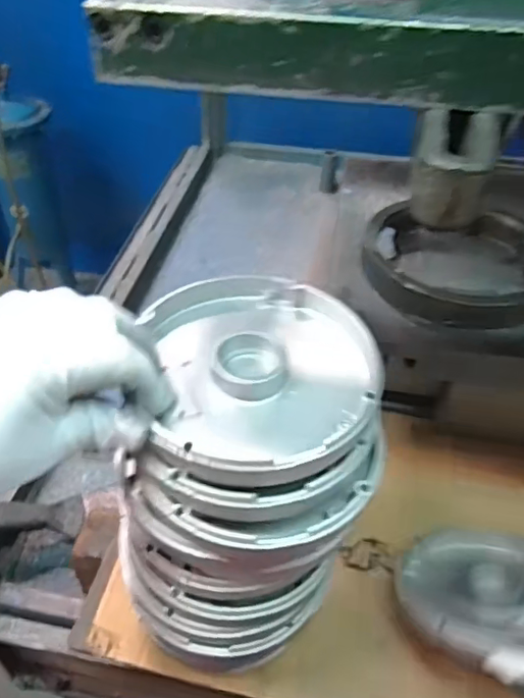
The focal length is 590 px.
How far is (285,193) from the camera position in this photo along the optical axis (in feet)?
3.968

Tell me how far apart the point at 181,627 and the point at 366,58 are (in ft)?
1.084

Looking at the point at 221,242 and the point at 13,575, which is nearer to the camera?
the point at 13,575

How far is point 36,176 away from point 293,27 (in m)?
1.516

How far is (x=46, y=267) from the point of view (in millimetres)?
1798

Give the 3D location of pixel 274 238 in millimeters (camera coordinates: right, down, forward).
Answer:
(23, -203, 1081)

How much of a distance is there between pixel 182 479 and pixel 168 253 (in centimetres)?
84.1

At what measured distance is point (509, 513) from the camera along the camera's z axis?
0.566 metres

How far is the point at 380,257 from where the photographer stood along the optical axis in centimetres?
50.9

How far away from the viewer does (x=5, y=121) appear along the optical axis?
1.432m

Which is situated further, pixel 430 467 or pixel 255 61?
pixel 430 467

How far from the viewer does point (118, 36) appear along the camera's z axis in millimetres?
272

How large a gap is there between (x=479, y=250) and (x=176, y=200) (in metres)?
0.730

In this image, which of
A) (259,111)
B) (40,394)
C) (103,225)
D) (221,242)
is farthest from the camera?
(103,225)

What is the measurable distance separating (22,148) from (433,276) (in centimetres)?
132.6

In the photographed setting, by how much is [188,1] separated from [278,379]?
193 mm

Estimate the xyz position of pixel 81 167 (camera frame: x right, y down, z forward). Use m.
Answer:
(-0.548, -0.550, 1.749)

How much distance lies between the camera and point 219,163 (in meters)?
1.335

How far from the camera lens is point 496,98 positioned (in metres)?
0.266

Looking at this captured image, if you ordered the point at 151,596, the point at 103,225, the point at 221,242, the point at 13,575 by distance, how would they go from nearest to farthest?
the point at 151,596 < the point at 13,575 < the point at 221,242 < the point at 103,225

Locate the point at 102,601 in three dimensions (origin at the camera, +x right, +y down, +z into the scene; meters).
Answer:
(-0.130, 0.206, 0.476)

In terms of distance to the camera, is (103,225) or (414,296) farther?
(103,225)

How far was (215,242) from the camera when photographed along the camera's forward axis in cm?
108.8
